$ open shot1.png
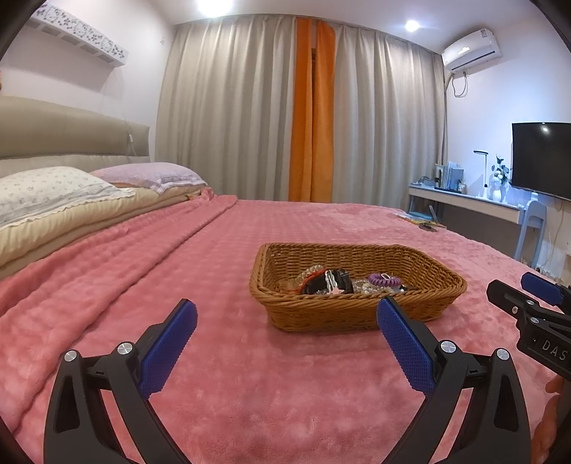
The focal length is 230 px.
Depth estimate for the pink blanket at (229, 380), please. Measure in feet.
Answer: ~0.6 feet
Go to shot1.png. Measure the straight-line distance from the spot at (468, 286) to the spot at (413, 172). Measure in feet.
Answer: ~7.0 feet
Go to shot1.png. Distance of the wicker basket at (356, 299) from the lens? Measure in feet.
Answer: ~0.7 feet
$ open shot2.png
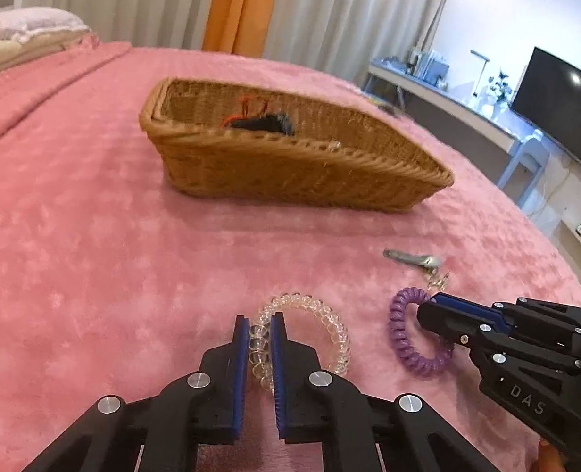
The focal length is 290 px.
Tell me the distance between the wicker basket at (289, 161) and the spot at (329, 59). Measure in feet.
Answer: ~7.1 feet
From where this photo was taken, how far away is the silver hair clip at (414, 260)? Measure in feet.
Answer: ~0.7 feet
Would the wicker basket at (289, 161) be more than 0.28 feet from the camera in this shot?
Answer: yes
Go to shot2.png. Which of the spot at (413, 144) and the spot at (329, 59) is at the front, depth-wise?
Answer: the spot at (413, 144)
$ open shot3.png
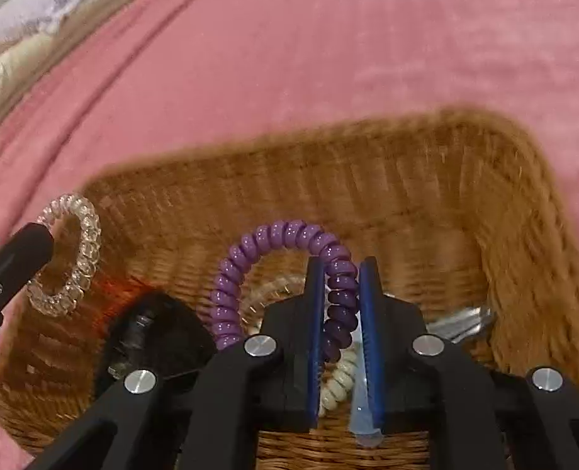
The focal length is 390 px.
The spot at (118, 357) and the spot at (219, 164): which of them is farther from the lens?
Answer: the spot at (219, 164)
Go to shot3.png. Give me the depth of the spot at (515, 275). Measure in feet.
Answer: ~0.5 feet
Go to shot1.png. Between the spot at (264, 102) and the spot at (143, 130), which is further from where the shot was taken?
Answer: the spot at (264, 102)
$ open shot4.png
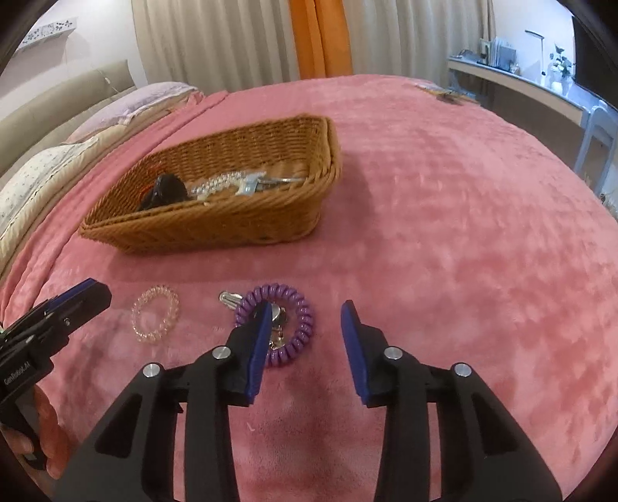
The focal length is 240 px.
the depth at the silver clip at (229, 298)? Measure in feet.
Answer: ~0.5 feet
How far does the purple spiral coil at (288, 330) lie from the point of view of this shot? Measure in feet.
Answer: ~0.5 feet
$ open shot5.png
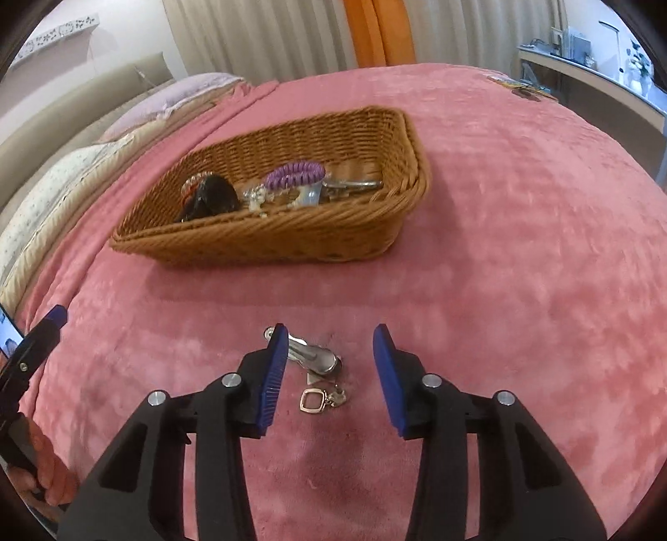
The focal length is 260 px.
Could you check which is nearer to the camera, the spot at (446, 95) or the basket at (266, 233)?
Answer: the basket at (266, 233)
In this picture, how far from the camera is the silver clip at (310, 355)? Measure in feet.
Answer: ~0.4 feet
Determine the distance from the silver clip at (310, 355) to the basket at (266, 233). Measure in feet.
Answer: ~0.2 feet
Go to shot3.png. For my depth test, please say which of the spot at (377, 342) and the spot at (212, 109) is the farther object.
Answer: the spot at (212, 109)
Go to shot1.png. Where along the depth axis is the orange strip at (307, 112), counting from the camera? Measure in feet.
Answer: ~6.2 feet
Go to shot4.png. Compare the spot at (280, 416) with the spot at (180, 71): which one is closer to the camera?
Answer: the spot at (280, 416)
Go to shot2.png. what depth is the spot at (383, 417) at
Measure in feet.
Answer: ~0.2 feet
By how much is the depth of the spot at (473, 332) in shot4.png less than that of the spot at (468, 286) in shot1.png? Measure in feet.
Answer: 0.7 feet
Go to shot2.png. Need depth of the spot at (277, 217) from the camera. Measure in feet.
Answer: ~0.7 feet
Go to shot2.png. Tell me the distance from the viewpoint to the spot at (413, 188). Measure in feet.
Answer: ~0.8 feet
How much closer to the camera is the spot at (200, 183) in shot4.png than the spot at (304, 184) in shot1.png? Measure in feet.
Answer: 5.8 feet
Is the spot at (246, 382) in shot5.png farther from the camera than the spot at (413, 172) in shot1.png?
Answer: no
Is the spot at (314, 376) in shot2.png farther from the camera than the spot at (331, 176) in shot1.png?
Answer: no
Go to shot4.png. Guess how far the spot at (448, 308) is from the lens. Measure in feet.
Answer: ~0.4 feet
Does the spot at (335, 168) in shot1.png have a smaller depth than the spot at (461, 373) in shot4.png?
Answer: no
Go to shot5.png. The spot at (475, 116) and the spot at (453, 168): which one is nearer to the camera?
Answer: the spot at (453, 168)
